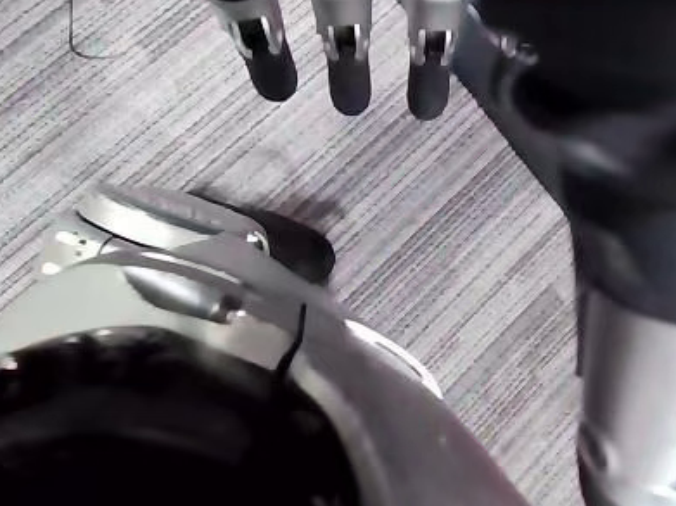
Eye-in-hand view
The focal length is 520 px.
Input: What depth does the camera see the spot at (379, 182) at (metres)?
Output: 0.587 metres
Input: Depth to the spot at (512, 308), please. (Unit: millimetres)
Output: 610 millimetres
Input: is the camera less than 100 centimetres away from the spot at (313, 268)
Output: yep
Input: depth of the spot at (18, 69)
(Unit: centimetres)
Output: 54.8 centimetres
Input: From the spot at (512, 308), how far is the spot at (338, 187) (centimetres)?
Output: 25.3 centimetres
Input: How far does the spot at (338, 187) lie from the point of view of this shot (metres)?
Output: 0.583 metres
